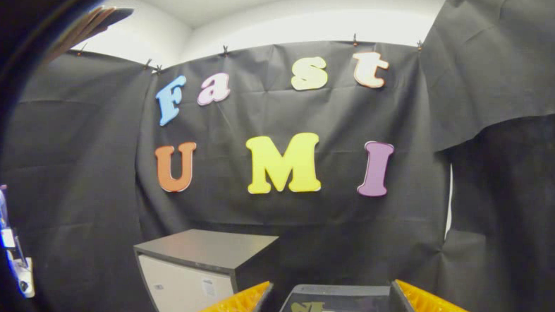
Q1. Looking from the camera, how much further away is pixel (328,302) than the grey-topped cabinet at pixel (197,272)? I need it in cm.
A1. 11.0

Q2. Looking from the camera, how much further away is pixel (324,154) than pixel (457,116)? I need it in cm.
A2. 36.8

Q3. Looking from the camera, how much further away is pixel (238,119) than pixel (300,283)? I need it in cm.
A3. 22.3

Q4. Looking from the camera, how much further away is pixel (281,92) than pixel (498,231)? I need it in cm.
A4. 69.9

